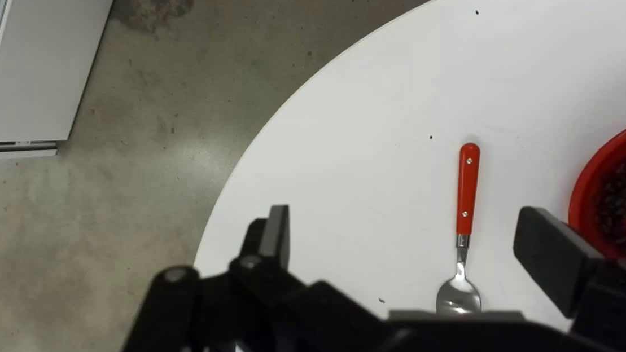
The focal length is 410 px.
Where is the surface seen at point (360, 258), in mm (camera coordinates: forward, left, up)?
(445, -51, -88)

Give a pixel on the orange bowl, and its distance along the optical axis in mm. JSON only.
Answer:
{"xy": [587, 201], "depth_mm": 331}

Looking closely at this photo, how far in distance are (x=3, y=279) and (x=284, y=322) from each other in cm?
215.5

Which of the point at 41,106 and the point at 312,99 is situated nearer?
the point at 312,99

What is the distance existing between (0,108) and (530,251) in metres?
1.598

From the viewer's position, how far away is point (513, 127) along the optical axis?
14.89 inches

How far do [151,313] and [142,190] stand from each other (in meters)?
1.497

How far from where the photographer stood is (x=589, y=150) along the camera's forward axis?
358 millimetres

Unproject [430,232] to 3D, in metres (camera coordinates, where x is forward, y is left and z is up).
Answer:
(0.416, -0.119, -0.057)

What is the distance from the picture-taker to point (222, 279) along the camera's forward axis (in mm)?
119

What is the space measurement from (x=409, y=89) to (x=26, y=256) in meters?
1.856

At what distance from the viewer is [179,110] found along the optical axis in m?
1.405

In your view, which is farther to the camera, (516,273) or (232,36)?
(232,36)

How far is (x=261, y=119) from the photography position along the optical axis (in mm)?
1295

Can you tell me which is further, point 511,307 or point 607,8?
point 511,307

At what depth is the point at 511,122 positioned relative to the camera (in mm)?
379

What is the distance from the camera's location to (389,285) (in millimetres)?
435

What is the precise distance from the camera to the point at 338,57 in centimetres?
43.5
